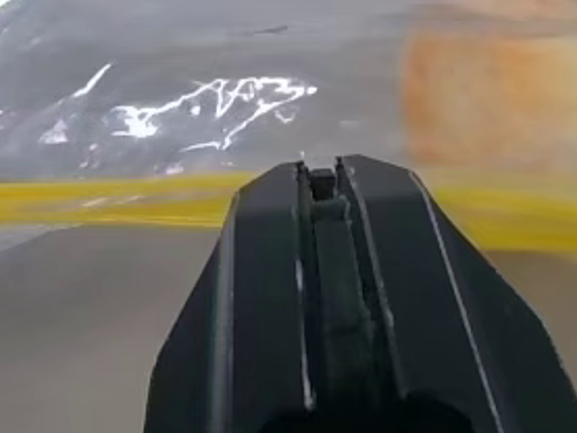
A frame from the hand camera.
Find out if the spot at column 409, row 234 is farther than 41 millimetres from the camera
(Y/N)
Y

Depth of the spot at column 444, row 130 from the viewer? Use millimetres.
172 millimetres

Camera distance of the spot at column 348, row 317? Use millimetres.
70 millimetres

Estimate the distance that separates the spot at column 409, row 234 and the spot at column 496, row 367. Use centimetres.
1.4 centimetres

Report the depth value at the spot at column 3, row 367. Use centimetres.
21.4 centimetres

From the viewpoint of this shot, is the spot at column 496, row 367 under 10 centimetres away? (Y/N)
Y

